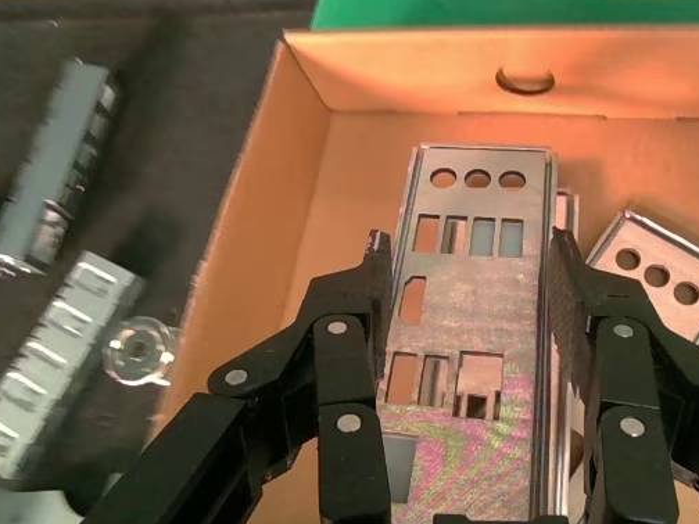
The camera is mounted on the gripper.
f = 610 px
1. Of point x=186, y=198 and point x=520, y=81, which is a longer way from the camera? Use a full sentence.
Between point x=520, y=81 and point x=186, y=198, the one that lies farther from the camera is point x=186, y=198.
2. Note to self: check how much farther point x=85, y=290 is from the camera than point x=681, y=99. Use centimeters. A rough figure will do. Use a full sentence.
Behind point x=681, y=99, at a greater camera distance, sits point x=85, y=290, by 15 centimeters.
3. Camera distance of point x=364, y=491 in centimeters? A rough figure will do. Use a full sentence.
From where the picture was taken, point x=364, y=491 is about 9 centimeters away.
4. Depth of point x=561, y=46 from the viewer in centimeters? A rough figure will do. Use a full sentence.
The depth of point x=561, y=46 is 19 centimeters.
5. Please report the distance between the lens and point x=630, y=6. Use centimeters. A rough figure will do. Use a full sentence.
Point x=630, y=6 sits 23 centimeters from the camera.
